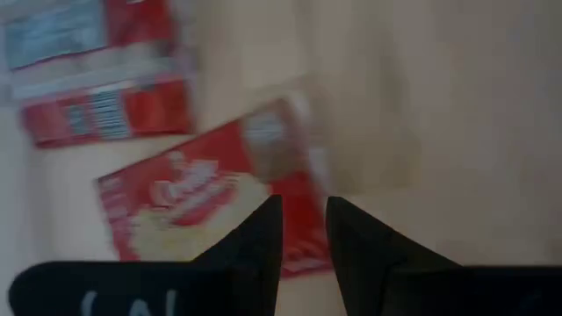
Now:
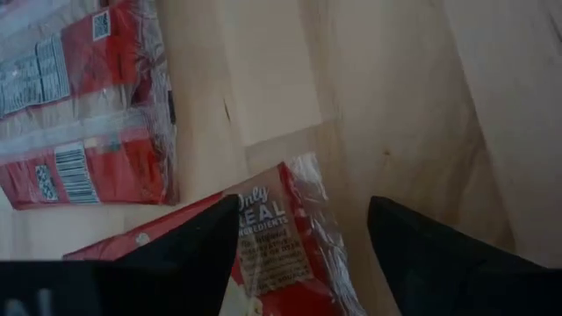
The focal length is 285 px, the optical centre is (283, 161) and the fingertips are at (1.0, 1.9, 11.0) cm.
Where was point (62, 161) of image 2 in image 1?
[96, 100]
